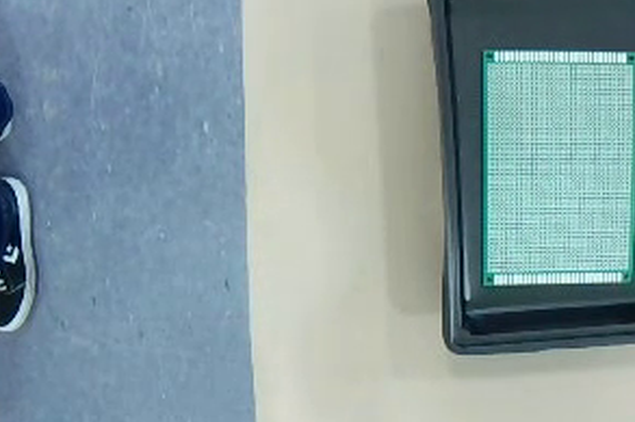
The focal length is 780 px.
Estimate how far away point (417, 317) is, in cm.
40.7
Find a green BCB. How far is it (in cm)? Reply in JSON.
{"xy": [560, 165], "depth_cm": 38.3}
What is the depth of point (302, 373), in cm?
41.6
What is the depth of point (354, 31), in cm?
37.6
